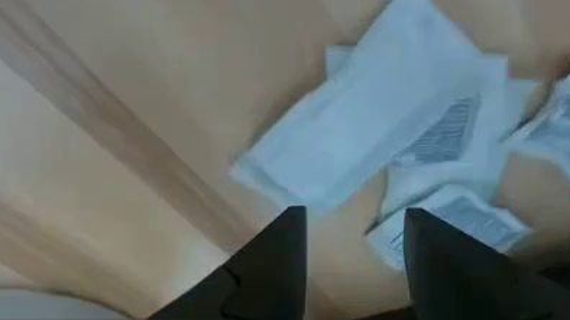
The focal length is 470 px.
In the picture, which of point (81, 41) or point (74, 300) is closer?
point (81, 41)

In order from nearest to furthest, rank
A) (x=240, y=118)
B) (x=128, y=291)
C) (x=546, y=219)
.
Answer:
(x=240, y=118), (x=546, y=219), (x=128, y=291)

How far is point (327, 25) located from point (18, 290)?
183 millimetres

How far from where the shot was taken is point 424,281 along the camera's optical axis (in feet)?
0.292

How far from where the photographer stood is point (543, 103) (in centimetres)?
12.6

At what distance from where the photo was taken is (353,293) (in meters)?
0.199

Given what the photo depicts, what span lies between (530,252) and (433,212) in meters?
0.049

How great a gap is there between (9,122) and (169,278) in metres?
0.089

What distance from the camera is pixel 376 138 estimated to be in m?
0.135

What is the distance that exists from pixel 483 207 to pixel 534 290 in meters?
0.096

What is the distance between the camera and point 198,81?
5.08 inches

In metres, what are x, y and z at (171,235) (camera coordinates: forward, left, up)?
(0.178, 0.042, -0.028)

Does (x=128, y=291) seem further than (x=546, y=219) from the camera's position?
Yes

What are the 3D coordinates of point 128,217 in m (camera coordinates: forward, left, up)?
(0.172, 0.056, -0.021)

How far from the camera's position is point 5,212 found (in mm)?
174

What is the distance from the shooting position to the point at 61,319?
8.44 inches

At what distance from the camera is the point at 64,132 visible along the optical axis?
0.476 ft

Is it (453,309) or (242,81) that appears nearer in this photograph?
(453,309)

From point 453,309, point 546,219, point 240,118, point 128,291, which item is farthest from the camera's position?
point 128,291

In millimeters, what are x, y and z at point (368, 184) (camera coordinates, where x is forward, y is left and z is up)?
(153, -27, -8)

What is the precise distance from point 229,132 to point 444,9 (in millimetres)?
69

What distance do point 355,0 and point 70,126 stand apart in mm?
92

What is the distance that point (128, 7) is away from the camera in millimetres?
115
